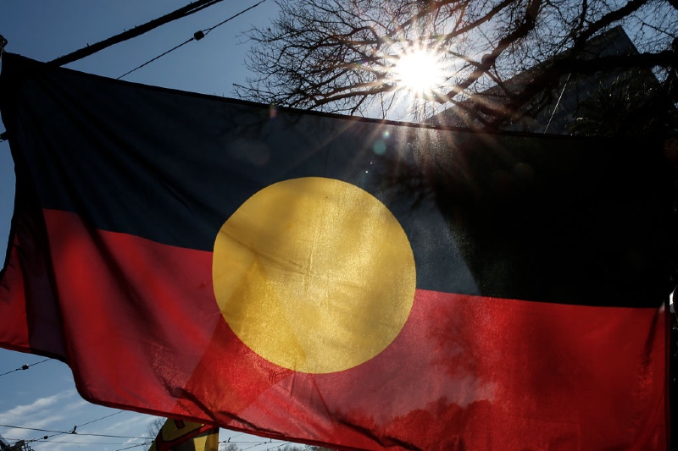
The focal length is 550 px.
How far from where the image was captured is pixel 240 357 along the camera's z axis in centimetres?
269

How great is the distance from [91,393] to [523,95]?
5621 mm

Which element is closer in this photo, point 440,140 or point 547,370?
point 547,370

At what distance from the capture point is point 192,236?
116 inches

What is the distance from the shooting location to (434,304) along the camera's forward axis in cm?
282

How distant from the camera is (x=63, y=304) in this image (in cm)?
270

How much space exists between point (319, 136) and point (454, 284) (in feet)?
3.61

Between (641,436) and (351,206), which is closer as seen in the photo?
(641,436)

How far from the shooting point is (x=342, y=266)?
9.37ft

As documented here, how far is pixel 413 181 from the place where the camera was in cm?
304

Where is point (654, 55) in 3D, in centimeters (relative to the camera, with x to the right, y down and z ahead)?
(330, -178, 579)

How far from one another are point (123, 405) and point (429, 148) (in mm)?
2035

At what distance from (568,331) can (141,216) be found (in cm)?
227

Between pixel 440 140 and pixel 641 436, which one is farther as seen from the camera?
pixel 440 140

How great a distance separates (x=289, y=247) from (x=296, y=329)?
1.43ft

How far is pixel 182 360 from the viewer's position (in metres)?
2.68

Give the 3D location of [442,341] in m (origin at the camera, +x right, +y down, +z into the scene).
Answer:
(0.51, 0.57, 2.73)

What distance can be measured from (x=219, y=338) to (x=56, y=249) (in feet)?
3.16

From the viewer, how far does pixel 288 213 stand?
2965 mm

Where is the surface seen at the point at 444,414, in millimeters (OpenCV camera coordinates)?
(493, 883, 2584)

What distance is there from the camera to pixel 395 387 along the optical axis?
2.63 meters
